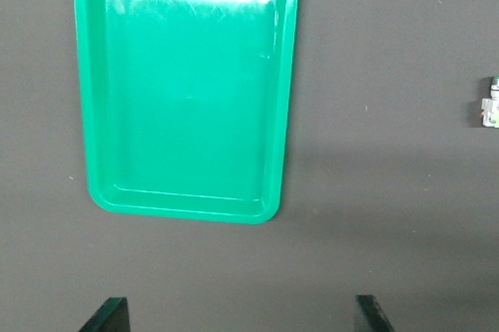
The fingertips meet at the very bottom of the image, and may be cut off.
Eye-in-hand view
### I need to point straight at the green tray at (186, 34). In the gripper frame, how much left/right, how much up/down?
left 9 centimeters, up 21 centimeters

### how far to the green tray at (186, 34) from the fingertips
41 centimeters

